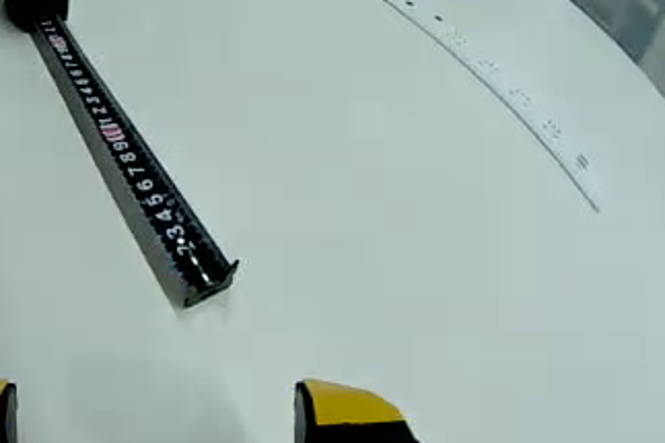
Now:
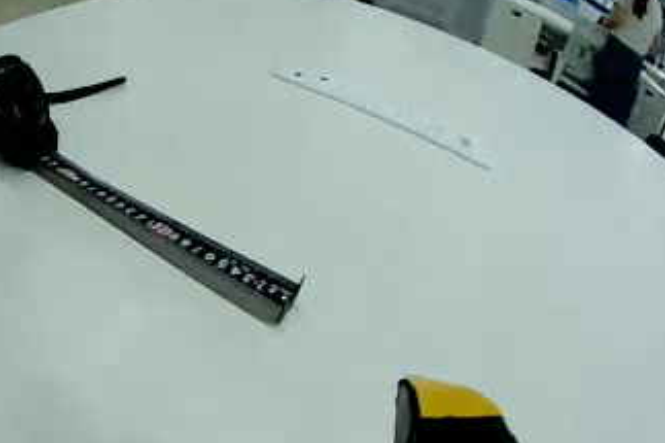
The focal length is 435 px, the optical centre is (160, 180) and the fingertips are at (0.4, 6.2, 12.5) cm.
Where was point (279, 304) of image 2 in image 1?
[195, 286]
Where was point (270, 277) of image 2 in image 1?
[203, 241]
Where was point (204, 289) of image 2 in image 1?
[126, 228]
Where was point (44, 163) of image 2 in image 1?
[43, 27]
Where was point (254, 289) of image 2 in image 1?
[171, 251]
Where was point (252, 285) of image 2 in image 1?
[172, 243]
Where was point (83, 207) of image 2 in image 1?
[54, 84]
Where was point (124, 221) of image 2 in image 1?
[81, 111]
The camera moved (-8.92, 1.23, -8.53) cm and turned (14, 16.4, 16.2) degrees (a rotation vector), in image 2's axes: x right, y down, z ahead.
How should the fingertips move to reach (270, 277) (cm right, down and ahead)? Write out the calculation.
In image 1: (203, 241)
Lens distortion: small
With the camera's turn undone = (203, 241) rotated by (-14, -16.4, -16.2) degrees = (110, 358)
Shift in x = 110 - 270 = -160 px
Pixels from centre = 110 - 160 = -50 px
Depth = (focal length · move right - pixels from centre · move ahead) / shift = (435 · (-8.92) - (-50) · (-8.53)) / (-160) = (-3880.2 - 426.5) / (-160) = -4306.7 / (-160) = 26.9 cm
Right of the camera ≈ 7.1 cm
Down from the camera ≈ 6.2 cm
From the fingertips = (right, down, depth) - fingertips = (7.1, 6.2, 26.9) - (0.4, 6.2, 12.5) = (6.7, 0.0, 14.4) cm
If I closed now, would that point be between the fingertips? no
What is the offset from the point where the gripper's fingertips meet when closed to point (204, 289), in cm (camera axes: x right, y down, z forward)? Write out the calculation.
In image 1: (126, 228)
Lens distortion: small
With the camera's turn undone = (126, 228) rotated by (-14, -16.4, -16.2) degrees = (22, 375)
Shift in x = 22 - 204 = -182 px
Pixels from centre = 22 - 160 = -138 px
Depth = (focal length · move right - pixels from centre · move ahead) / shift = (435 · (-8.92) - (-138) · (-8.53)) / (-182) = (-3880.2 - 1177.14) / (-182) = -5057.34 / (-182) = 27.8 cm
Right of the camera ≈ 2.9 cm
Down from the camera ≈ 7.1 cm
From the fingertips = (right, down, depth) - fingertips = (2.9, 7.1, 27.8) - (0.4, 6.2, 12.5) = (2.5, 0.9, 15.3) cm
If I closed now, would that point be between the fingertips? no
